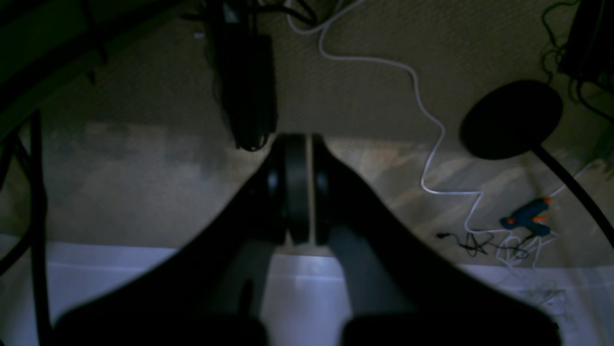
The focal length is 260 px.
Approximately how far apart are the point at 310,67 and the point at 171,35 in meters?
0.10

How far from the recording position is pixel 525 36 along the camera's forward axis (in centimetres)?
20.6

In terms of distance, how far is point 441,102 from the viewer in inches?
9.59

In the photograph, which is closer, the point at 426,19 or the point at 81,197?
the point at 426,19

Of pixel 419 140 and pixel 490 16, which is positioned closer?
pixel 490 16

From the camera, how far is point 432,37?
0.21 meters

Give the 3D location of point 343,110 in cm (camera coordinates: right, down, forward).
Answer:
(3.3, -5.9, 24.7)

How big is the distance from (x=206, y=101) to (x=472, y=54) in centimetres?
22.4

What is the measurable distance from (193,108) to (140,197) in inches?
5.51

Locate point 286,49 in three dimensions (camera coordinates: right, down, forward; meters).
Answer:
(-0.017, -0.099, 0.210)

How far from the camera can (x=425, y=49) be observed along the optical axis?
211 mm

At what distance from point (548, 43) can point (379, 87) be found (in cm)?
13.7

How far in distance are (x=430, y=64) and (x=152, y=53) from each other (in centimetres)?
21.9

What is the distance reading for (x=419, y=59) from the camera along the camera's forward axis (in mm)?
217

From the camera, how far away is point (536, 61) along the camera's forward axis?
21.9 centimetres

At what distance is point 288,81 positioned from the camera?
227 mm

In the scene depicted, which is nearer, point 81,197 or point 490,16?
point 490,16

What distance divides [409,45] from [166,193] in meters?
0.28

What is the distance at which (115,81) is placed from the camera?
205 mm

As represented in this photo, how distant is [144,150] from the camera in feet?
0.82

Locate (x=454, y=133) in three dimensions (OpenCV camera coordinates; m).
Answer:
(0.150, -0.041, 0.268)
